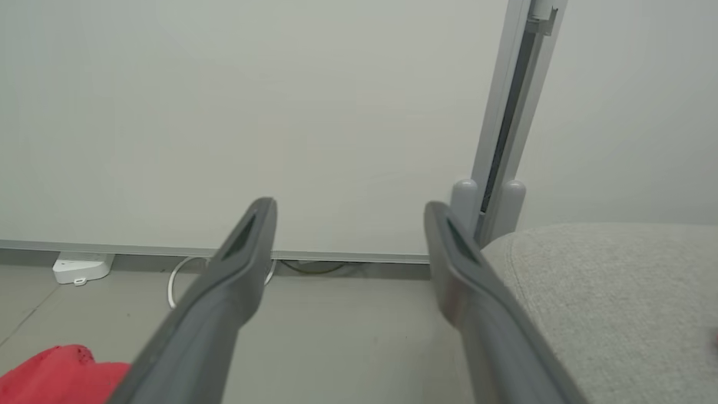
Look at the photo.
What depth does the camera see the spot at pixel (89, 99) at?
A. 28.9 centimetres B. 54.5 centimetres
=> B.
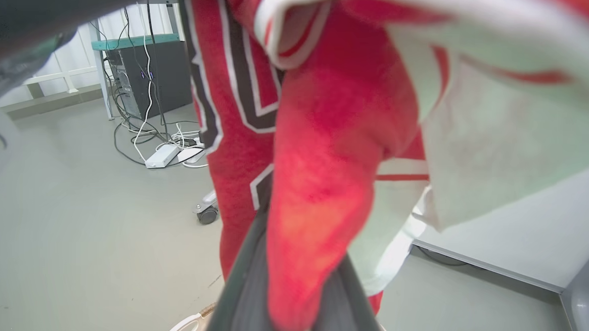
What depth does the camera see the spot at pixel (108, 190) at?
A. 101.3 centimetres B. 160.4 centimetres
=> A.
